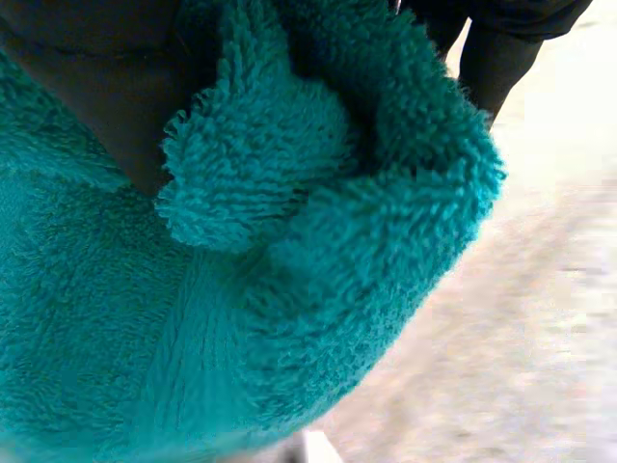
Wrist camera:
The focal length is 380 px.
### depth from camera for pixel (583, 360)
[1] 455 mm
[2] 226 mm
1

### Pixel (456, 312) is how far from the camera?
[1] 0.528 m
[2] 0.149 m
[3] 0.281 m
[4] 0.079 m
1

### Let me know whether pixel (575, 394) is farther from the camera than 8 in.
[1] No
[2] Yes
2

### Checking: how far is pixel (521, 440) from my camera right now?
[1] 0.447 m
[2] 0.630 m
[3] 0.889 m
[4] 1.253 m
1

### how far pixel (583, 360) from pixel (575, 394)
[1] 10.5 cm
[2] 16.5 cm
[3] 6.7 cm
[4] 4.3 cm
4

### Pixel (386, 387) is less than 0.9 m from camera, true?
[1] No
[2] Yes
2

